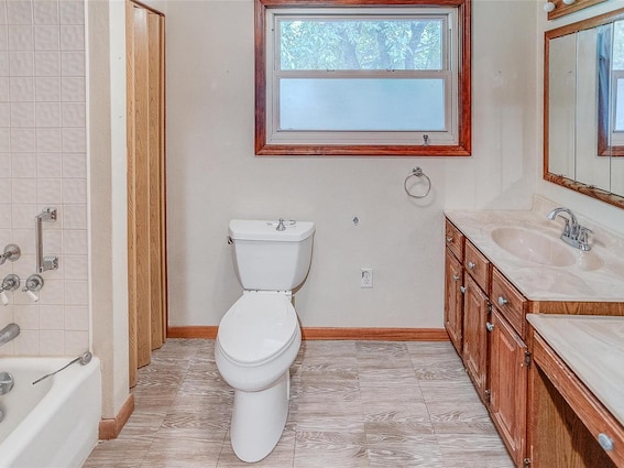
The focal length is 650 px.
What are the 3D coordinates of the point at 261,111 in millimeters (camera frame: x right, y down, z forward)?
(-289, -696, 3700)

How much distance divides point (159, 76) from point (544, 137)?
2135mm

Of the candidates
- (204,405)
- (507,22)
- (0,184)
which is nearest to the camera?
(0,184)

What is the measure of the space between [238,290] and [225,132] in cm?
93

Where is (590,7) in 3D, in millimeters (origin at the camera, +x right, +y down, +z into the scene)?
(1228, -1000, 2873)

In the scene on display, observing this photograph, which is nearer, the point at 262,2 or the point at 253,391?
the point at 253,391

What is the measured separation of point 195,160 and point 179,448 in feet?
5.63

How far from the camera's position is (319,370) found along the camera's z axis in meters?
3.46

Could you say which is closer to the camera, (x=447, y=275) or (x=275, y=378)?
(x=275, y=378)

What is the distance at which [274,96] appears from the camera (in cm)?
374

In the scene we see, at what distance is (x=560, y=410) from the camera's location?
2097 mm

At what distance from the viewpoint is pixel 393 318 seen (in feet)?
12.7

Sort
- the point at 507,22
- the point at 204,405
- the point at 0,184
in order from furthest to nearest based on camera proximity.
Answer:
1. the point at 507,22
2. the point at 204,405
3. the point at 0,184

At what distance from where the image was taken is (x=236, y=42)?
368 centimetres

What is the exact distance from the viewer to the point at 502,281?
245cm

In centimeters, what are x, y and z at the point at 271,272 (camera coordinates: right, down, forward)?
(-22, 20, 343)

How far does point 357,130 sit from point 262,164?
582 millimetres

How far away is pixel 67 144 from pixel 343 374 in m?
1.78

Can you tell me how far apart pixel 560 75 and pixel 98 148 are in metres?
2.23

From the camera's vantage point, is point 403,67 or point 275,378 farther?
point 403,67

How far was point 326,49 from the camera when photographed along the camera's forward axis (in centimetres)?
373

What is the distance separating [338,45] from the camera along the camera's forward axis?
147 inches

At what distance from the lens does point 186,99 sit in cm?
371
